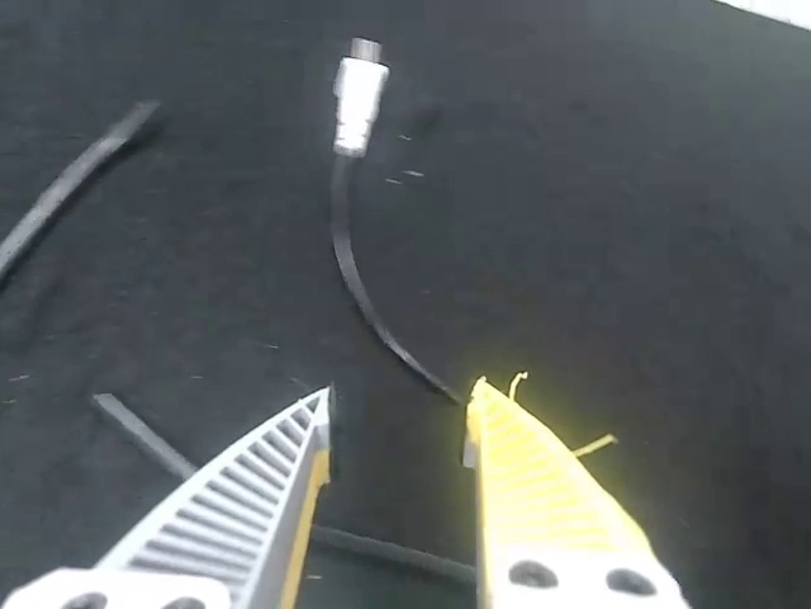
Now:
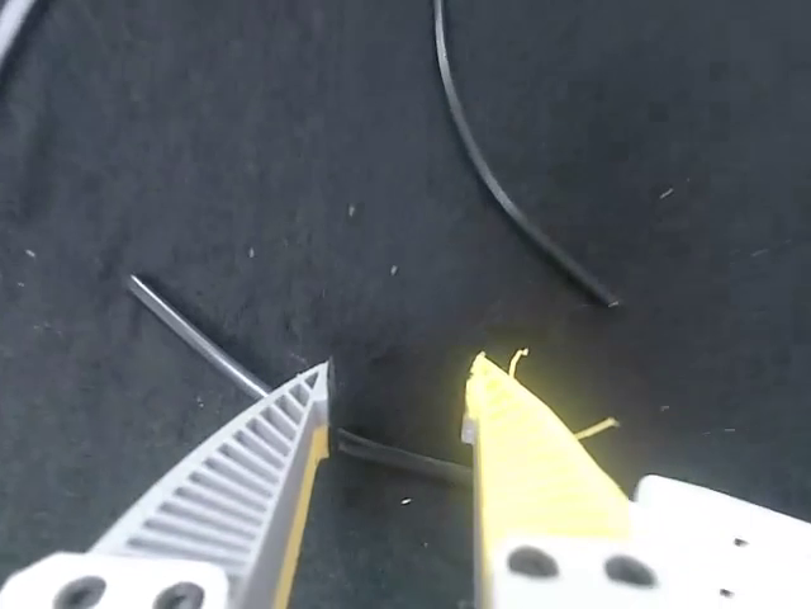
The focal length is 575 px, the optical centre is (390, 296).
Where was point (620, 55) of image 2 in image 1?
[489, 243]
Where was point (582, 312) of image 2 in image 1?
hidden
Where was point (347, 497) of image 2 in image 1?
hidden
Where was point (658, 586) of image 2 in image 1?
on the gripper
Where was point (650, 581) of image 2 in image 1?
on the gripper
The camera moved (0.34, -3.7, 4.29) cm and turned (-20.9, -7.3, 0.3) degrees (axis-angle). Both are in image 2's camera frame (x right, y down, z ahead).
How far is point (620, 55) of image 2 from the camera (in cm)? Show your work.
Same point in image 1: (489, 243)
Lens distortion: small
Without the rotation = (489, 243) rotated by (20.9, 7.3, -0.3) degrees = (582, 6)
Parallax in y = 6 - 55 = -49 px
Pixels from centre = 6 - 296 = -290 px
Depth = (focal length × move down - pixels from centre × move ahead) / parallax = (575 × (-3.7) - (-290) × 4.29) / (-49) = (-2127.5 - (-1244.1)) / (-49) = -883.4 / (-49) = 18.0 cm
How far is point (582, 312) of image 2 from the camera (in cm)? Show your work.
Same point in image 1: hidden, so can't triangulate
Estimated depth ≈ 16.2 cm
